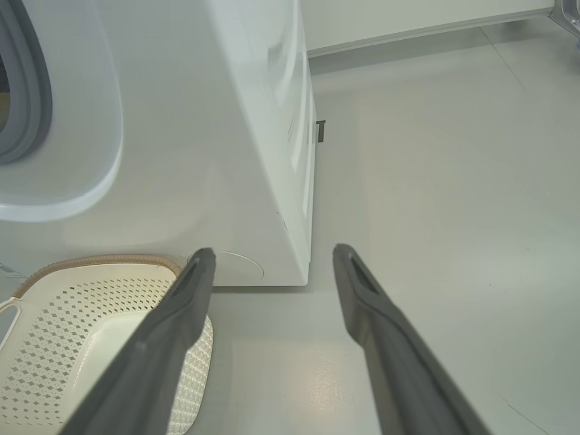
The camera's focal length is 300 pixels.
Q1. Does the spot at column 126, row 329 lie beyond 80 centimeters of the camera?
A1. No

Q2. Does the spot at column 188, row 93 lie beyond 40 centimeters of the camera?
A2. No

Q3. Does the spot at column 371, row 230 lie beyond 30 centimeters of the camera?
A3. Yes

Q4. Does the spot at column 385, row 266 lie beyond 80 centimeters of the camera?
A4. No

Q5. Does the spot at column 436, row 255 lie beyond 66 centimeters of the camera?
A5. No

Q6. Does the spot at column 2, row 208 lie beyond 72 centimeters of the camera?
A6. No

